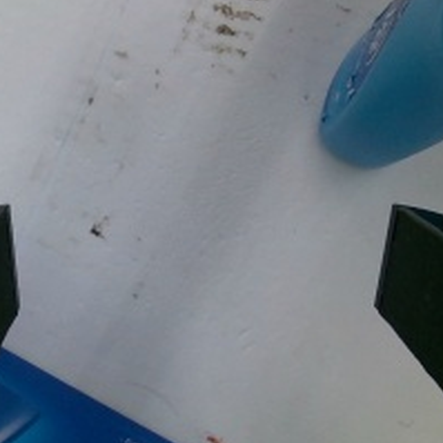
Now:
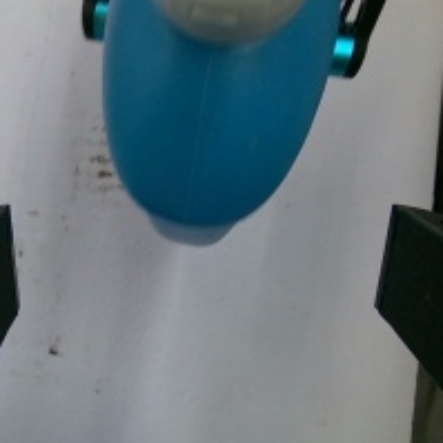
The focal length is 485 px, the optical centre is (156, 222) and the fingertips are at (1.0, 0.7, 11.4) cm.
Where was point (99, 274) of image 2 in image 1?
[180, 154]
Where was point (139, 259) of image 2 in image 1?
[237, 150]
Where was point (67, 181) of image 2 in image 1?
[176, 26]
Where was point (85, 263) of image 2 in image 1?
[168, 136]
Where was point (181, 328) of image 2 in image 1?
[264, 251]
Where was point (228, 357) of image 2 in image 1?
[311, 305]
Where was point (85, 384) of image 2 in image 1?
[123, 282]
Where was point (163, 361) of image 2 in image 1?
[228, 285]
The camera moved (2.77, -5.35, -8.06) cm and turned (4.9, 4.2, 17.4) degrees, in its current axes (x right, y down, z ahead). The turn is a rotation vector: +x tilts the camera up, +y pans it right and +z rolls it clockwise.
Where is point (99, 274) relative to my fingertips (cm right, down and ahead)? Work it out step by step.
Same point in image 1: (180, 154)
Lens distortion: small
With the camera's turn undone = (180, 154) rotated by (-4.9, -4.2, -17.4) degrees = (130, 197)
Shift in y = 197 − 274 = -77 px
Pixels from centre = 197 − 222 = -25 px
Depth = (focal length × move down − pixels from centre × move ahead) / shift = (485 × (-5.35) − (-25) × (-8.06)) / (-77) = (-2594.75 − 201.5) / (-77) = -2796.25 / (-77) = 36.3 cm
Right of the camera = (x − centre x) × depth / focal length = (99 − 156) × 36.3 / 485 = -4.3 cm
Down from the camera = (y − centre y) × depth / focal length = (274 − 222) × 36.3 / 485 = 3.9 cm
Offset = (right, down, depth) − fingertips = (-4.3, 3.9, 36.3) − (1.0, 0.7, 11.4) = (-5.3, 3.2, 24.9) cm
If I closed now, would that point be between the fingertips? no
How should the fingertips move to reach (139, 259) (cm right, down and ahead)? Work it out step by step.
Same point in image 1: (237, 150)
Lens distortion: small
With the camera's turn undone = (237, 150) rotated by (-4.9, -4.2, -17.4) degrees = (182, 177)
Shift in y = 177 − 259 = -82 px
Pixels from centre = 177 − 222 = -45 px
Depth = (focal length × move down − pixels from centre × move ahead) / shift = (485 × (-5.35) − (-45) × (-8.06)) / (-82) = (-2594.75 − 362.7) / (-82) = -2957.45 / (-82) = 36.1 cm
Right of the camera = (x − centre x) × depth / focal length = (139 − 156) × 36.1 / 485 = -1.3 cm
Down from the camera = (y − centre y) × depth / focal length = (259 − 222) × 36.1 / 485 = 2.8 cm
Offset = (right, down, depth) − fingertips = (-1.3, 2.8, 36.1) − (1.0, 0.7, 11.4) = (-2.3, 2.1, 24.7) cm
If I closed now, would that point be between the fingertips? no
